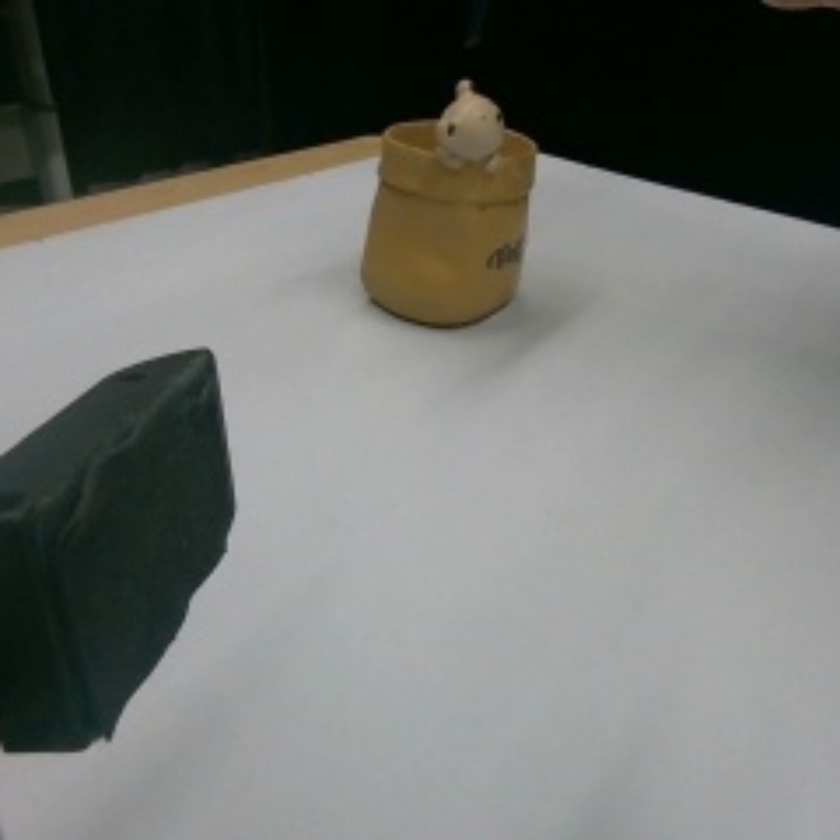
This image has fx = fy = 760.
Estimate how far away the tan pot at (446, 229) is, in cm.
35.5
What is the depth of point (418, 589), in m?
0.223
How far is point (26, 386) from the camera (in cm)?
28.6
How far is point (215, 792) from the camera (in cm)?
16.6
